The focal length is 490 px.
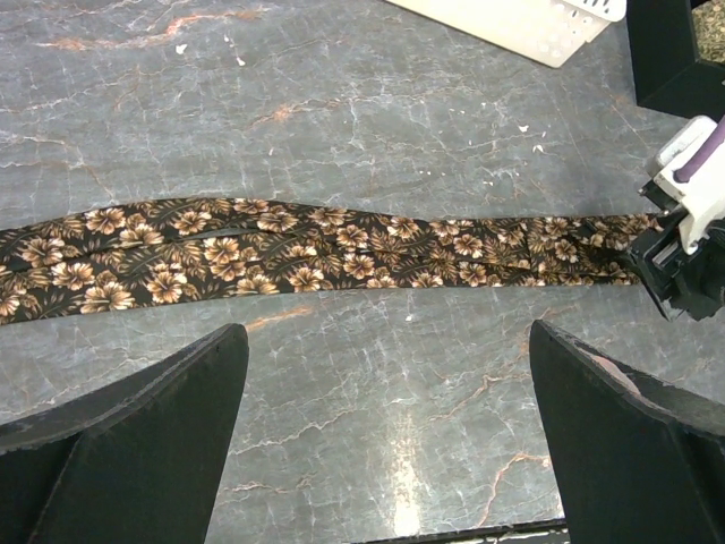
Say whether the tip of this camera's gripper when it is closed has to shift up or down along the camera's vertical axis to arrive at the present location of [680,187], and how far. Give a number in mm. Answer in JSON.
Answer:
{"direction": "up", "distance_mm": 70}

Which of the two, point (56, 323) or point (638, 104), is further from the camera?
point (638, 104)

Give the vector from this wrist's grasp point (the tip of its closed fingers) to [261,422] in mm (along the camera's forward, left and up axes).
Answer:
(199, 78, -86)

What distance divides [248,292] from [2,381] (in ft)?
0.524

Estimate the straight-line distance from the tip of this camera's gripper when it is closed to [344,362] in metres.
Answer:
0.229

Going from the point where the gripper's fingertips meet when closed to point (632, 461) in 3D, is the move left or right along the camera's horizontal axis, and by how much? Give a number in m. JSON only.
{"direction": "right", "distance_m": 0.040}

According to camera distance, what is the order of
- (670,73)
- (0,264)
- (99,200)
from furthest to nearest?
(670,73) > (99,200) > (0,264)

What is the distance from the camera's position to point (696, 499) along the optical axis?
6.5 cm

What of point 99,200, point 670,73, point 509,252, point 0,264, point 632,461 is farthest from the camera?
point 670,73

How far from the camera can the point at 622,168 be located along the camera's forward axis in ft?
1.596

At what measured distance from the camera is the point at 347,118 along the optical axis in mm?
427

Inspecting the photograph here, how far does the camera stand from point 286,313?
0.371m

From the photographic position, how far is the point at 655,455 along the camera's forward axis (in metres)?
0.075

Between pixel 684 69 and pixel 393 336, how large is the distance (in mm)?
389

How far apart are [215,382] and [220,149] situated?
1.008 feet

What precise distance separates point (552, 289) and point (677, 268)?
115 millimetres

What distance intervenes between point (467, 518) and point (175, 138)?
0.366 meters

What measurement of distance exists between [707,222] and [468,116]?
0.228 metres

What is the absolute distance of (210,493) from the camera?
120 mm

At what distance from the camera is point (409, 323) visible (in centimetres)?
39.1

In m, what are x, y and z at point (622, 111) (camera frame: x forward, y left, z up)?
(0.507, -0.279, 0.172)

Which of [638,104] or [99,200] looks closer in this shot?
[99,200]

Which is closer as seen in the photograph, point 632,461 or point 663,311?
point 632,461

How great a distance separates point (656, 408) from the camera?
79 mm

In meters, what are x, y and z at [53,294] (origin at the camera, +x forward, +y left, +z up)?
(0.340, 0.207, -0.015)

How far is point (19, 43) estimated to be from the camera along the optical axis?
38.0cm

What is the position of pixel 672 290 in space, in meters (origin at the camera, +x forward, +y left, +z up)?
(0.353, -0.233, -0.014)
